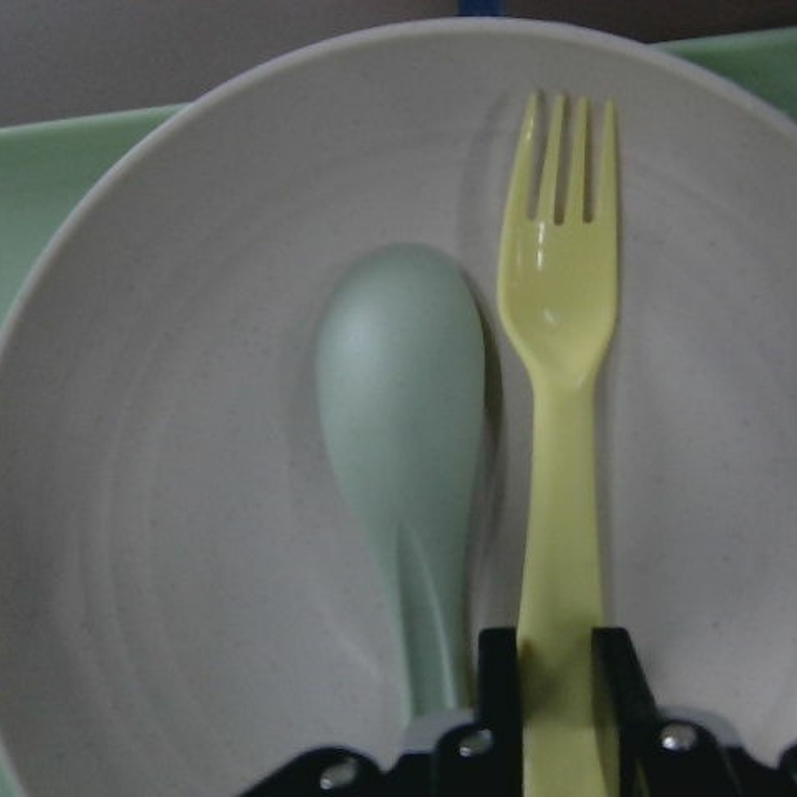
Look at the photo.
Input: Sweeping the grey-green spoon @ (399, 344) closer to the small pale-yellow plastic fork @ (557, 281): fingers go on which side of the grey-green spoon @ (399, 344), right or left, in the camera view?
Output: Left
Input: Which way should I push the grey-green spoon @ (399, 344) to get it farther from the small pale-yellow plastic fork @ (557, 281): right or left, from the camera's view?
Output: Left
